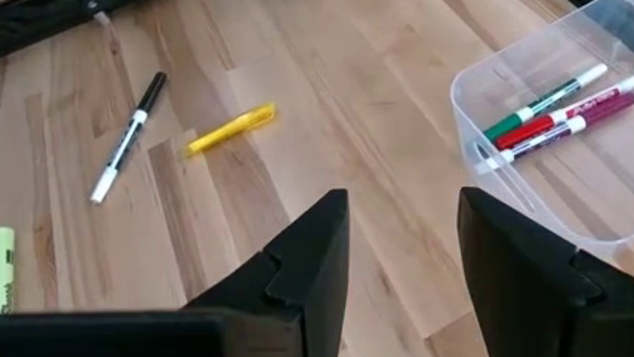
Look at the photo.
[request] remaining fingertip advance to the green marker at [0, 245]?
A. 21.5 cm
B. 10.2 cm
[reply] A
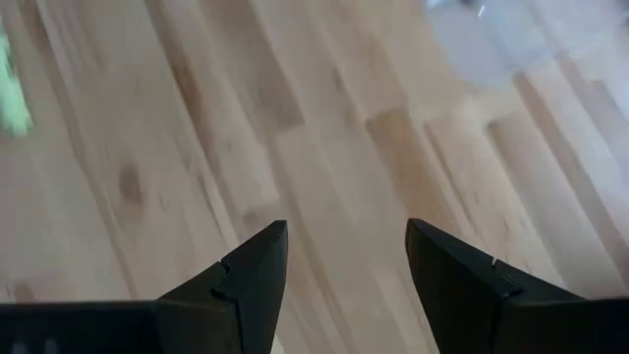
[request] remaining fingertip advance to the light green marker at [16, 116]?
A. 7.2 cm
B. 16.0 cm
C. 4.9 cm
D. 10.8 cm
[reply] B
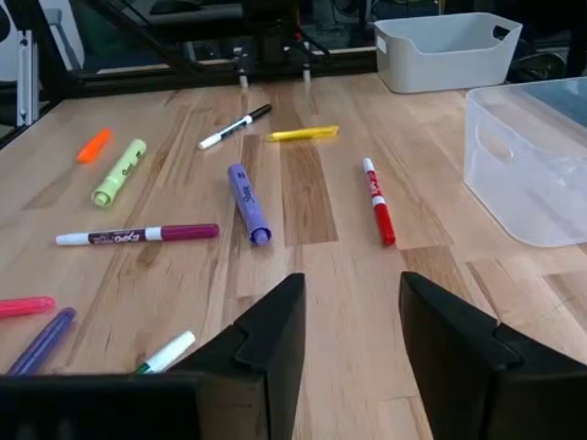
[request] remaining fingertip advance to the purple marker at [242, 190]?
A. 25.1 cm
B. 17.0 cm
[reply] A
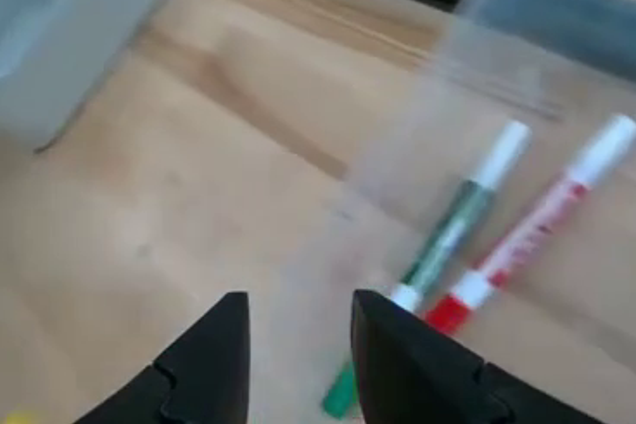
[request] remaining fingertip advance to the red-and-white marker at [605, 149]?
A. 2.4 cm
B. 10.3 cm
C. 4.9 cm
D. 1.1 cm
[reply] B
